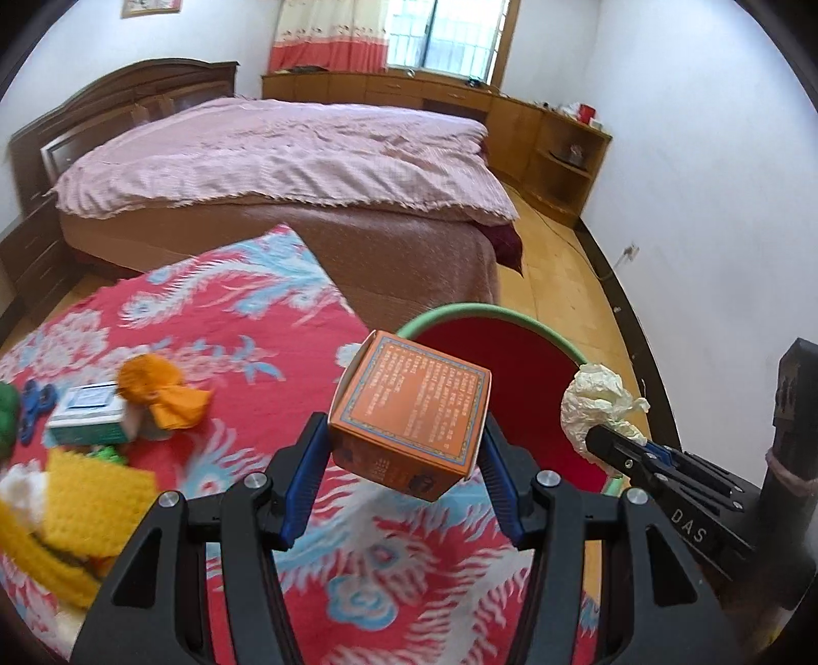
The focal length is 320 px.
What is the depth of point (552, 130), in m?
1.846
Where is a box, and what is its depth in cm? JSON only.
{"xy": [410, 407], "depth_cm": 10.0}
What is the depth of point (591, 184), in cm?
174.8
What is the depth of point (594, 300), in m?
1.404
